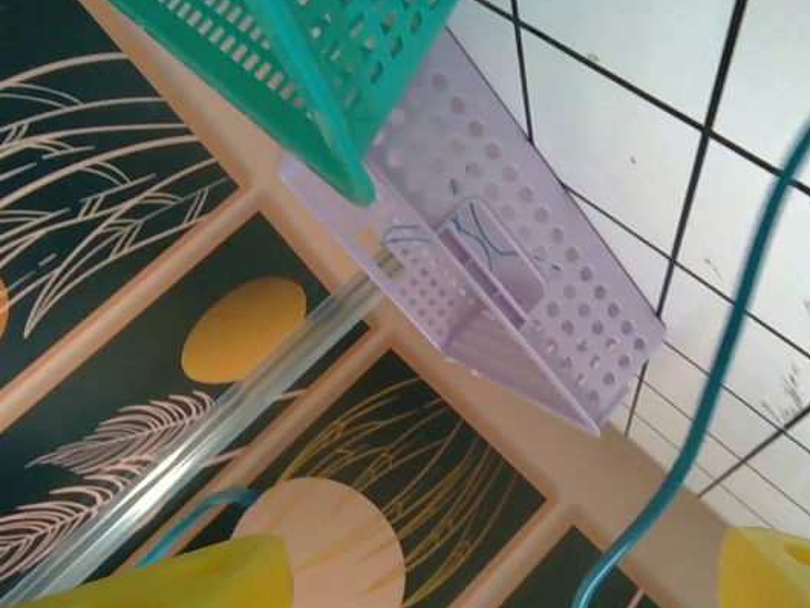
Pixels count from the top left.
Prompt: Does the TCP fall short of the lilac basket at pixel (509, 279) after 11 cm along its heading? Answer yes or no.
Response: yes

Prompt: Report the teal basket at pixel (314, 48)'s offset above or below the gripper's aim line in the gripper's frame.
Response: The up/down move of the end effector in its own frame that lines it up with the teal basket at pixel (314, 48) is 7.0 cm up.

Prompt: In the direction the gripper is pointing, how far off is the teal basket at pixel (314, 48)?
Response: The teal basket at pixel (314, 48) is 13.5 cm ahead.

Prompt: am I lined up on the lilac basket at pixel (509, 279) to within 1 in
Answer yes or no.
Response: no

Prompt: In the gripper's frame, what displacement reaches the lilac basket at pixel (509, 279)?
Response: The fingertips will meet the lilac basket at pixel (509, 279) after a gripper-frame move of 0.8 cm right, 4.6 cm down and 24.1 cm forward.

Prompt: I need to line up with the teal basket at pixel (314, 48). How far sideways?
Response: 5.6 cm left, more or less.

